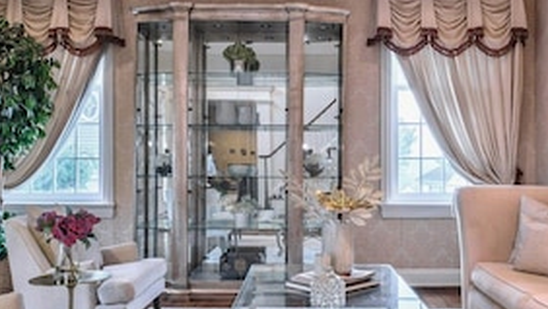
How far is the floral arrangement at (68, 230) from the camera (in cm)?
253.3
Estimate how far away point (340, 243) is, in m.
2.79
